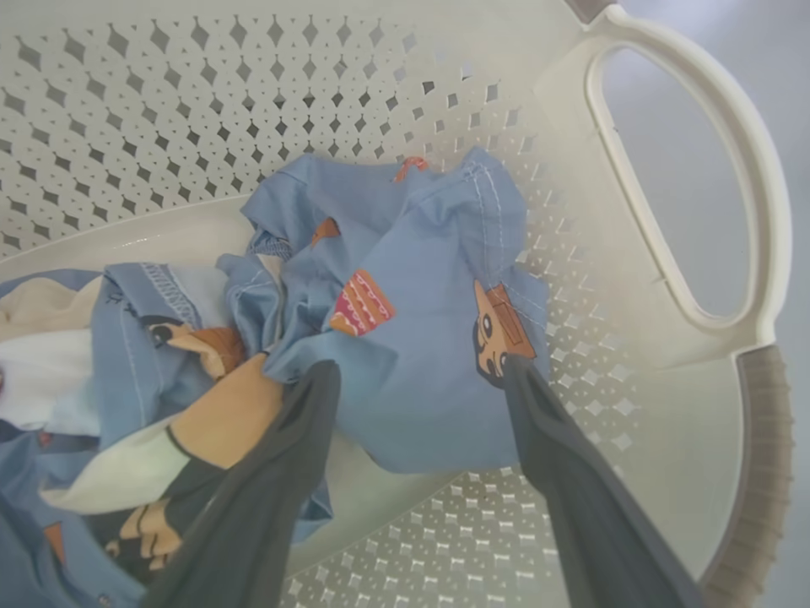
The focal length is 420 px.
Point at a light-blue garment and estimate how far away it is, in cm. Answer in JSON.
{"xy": [428, 226], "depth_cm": 14.0}
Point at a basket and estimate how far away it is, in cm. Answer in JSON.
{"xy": [101, 116], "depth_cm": 14.7}
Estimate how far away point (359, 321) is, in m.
0.126
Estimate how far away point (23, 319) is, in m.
0.153
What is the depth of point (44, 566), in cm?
14.2
